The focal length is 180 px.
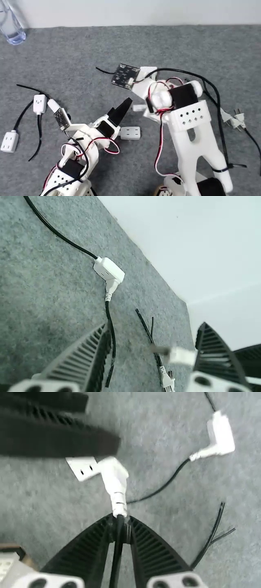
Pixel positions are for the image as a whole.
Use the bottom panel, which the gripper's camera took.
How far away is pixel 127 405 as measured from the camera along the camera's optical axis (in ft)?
0.777

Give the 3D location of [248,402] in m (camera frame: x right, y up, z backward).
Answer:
(0.174, 0.133, -0.278)

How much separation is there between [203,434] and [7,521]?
0.954ft

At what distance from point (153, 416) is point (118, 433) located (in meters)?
0.052

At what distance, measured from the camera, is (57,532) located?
0.250m

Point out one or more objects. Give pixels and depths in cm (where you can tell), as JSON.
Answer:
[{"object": "white outlet socket", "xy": [83, 468], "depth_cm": 22.1}, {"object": "white two-prong plug", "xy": [114, 479]}]

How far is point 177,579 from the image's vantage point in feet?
0.235

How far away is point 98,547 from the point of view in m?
0.094

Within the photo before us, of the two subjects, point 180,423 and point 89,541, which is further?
point 180,423

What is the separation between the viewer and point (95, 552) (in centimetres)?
9.1

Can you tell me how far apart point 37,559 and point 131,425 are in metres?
0.220

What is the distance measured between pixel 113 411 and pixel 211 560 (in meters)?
0.294

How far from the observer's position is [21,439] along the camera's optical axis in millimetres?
72

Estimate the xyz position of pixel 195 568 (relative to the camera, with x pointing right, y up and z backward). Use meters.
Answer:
(0.106, -0.137, -0.324)

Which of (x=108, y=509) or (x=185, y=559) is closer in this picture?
(x=108, y=509)

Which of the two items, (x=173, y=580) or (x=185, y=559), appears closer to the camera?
(x=173, y=580)

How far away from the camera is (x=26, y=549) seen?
0.805 ft

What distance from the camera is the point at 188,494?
287mm
